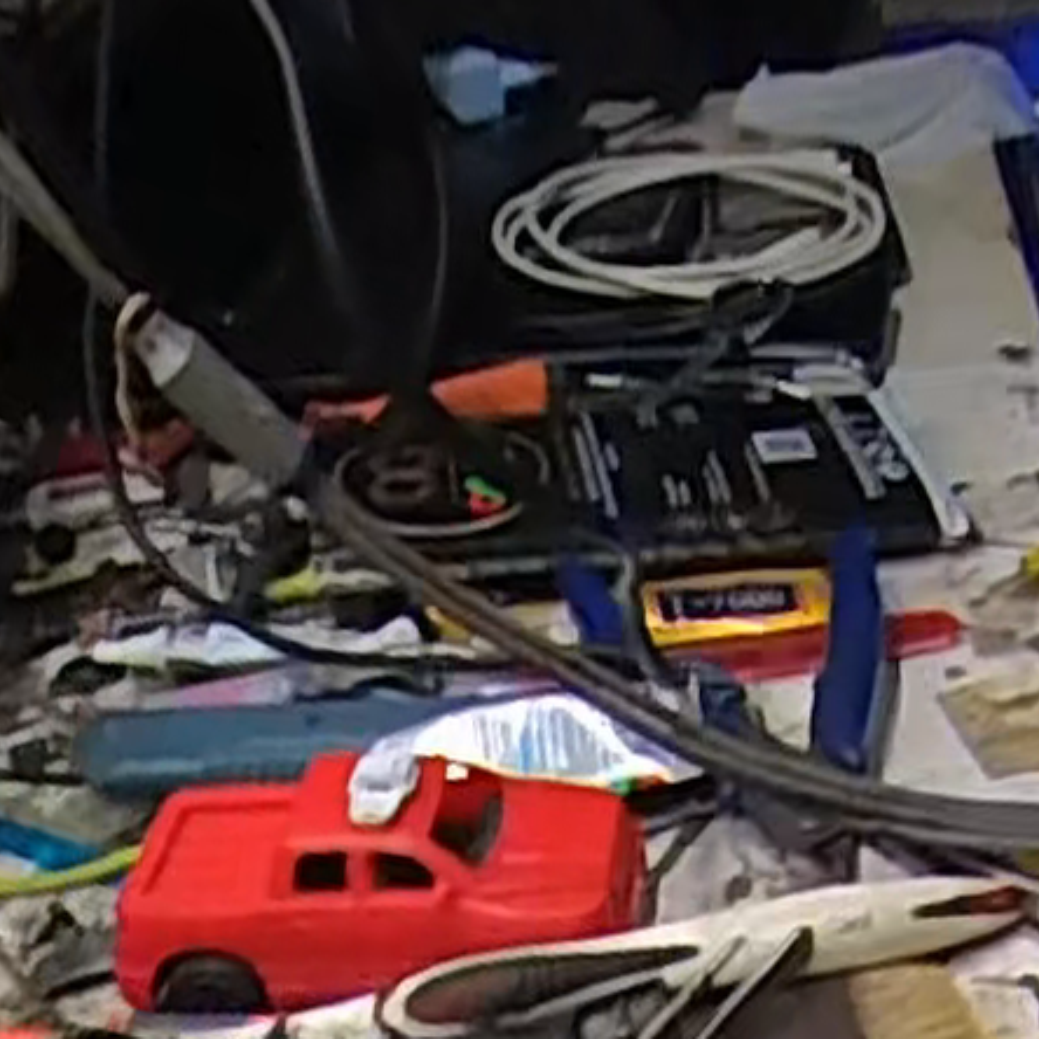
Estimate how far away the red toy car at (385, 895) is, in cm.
34.8
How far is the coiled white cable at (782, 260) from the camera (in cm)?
68.5
